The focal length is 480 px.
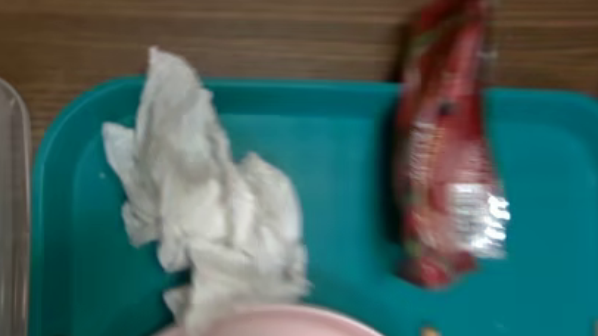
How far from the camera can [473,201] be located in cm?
24.5

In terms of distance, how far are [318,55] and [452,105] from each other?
0.071 meters

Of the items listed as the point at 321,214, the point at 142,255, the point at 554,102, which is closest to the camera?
the point at 142,255

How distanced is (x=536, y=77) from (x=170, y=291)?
9.06 inches

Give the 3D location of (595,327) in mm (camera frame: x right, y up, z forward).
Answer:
(159, -87, 276)

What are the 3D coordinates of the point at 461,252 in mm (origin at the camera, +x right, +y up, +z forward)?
(77, -41, 241)

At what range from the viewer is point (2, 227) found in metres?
0.190

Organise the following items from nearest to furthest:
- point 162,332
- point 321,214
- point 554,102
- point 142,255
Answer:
point 162,332 < point 142,255 < point 321,214 < point 554,102

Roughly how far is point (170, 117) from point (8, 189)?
78 mm

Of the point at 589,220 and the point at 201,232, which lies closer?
the point at 201,232

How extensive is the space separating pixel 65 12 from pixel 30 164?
0.252 ft

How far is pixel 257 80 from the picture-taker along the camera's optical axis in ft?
0.801

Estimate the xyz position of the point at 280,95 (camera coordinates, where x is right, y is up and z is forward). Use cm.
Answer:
(-1.0, 3.5, 23.3)

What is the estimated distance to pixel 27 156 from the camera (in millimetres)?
203

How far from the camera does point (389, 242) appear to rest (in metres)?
0.250

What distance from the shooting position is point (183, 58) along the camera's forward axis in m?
0.236

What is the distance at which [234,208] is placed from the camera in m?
0.207

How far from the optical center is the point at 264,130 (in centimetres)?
23.9

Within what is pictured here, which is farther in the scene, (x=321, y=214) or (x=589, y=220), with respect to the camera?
(x=589, y=220)

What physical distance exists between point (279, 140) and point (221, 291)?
80 millimetres

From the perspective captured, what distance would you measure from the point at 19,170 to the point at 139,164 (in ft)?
0.181

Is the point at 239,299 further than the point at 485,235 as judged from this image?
No

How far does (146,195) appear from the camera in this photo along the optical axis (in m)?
0.203
